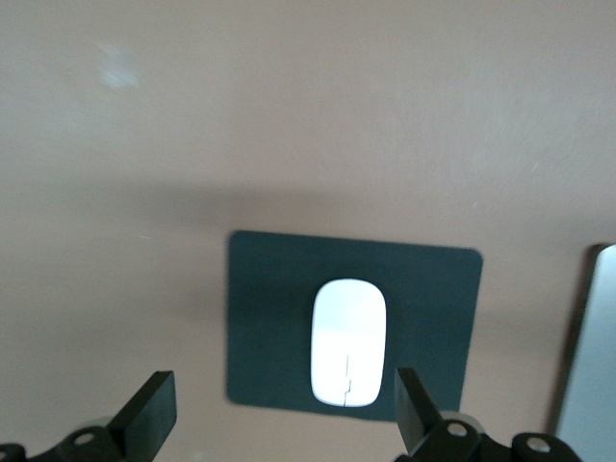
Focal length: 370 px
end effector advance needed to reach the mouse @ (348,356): 5.5in
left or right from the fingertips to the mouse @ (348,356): Right
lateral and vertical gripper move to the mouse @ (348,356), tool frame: Right 1.6in / down 2.0in
